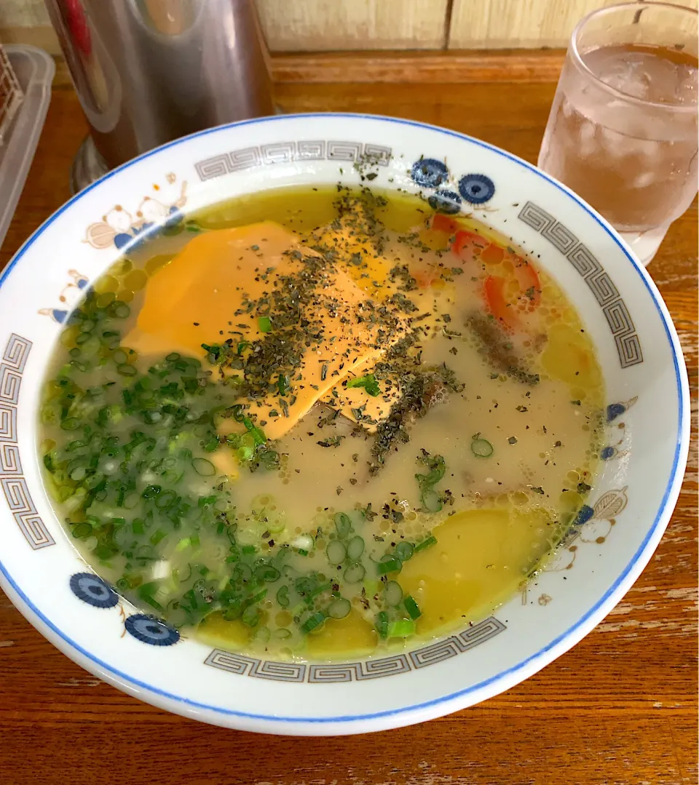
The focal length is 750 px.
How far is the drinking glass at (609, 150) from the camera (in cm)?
28.1
